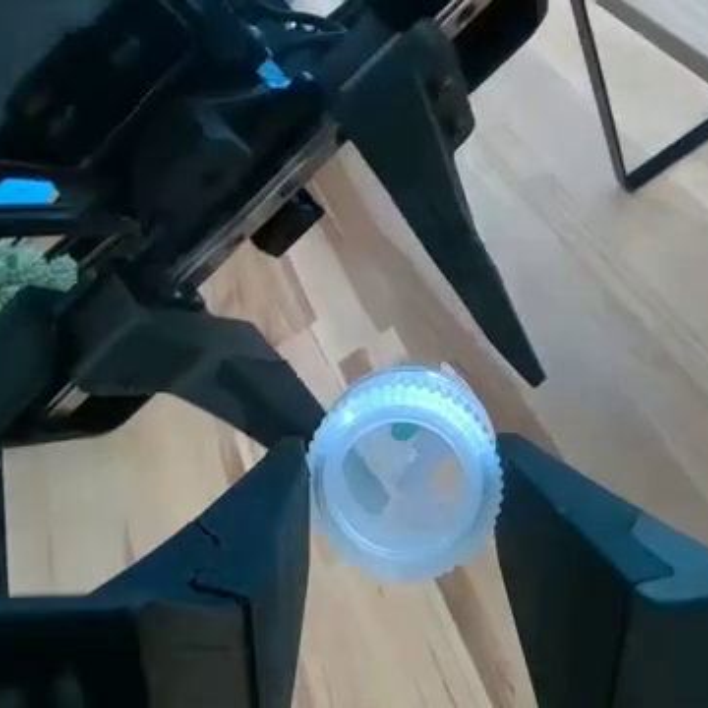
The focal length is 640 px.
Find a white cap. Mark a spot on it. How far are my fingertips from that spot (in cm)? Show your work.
Where the fingertips would meet: pixel (404, 463), depth: about 10.9 cm
White cap: pixel (404, 459), depth: about 10.3 cm
Ahead = object depth - fingertip depth = 10.3 - 10.9 = -0.6 cm
Right of the fingertips: about -0.1 cm
Down from the fingertips: about -0.2 cm
Straight-line distance = sqrt(ahead^2 + right^2 + down^2) = sqrt((-0.6)^2 + (-0.1)^2 + (-0.2)^2) = 0.6 cm
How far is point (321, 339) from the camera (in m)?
0.43
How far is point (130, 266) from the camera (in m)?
0.15
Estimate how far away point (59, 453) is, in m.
0.52
